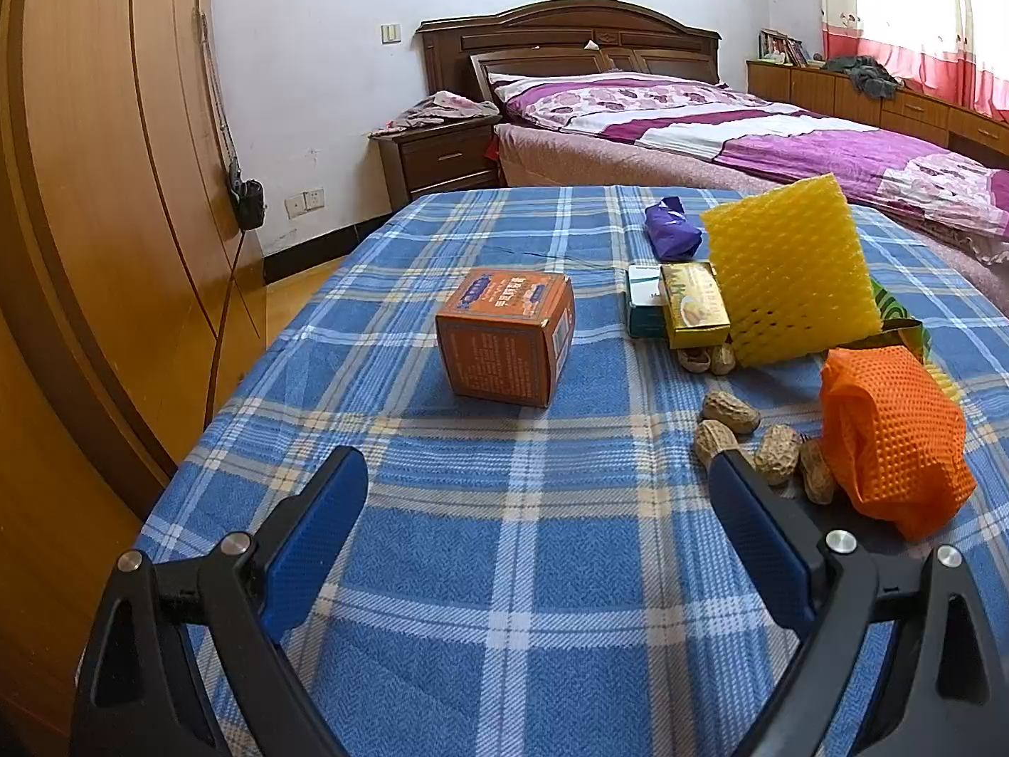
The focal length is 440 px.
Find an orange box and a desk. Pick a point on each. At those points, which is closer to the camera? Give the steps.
Orange box: pixel (506, 334), depth ≈ 17.3 cm
Desk: pixel (474, 535), depth ≈ 13.9 cm
Compare the depths: 13.9 < 17.3
Closer to the camera: desk
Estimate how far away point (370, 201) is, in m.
1.817
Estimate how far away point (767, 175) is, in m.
0.849
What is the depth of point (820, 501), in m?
0.126
